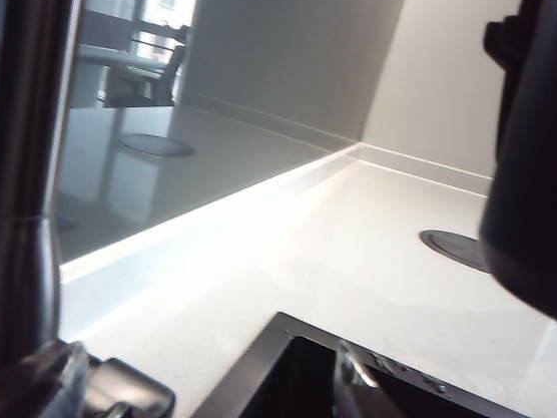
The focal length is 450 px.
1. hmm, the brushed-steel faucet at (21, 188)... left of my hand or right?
Left for the brushed-steel faucet at (21, 188).
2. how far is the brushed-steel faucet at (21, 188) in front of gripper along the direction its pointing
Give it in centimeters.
Approximately 7.3 centimeters.
